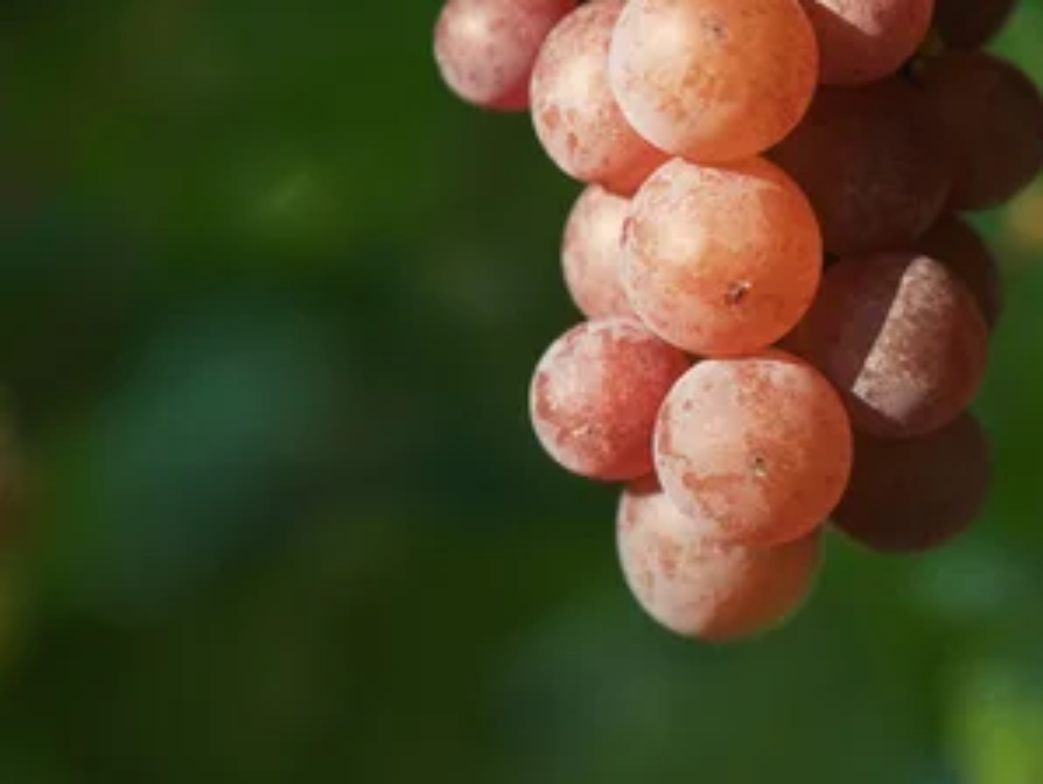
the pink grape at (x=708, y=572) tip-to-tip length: 15 mm
